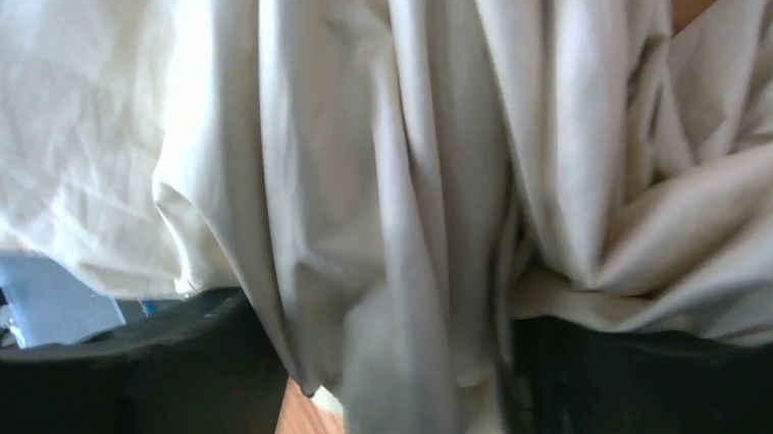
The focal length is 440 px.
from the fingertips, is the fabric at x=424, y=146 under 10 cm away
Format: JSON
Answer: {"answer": true}
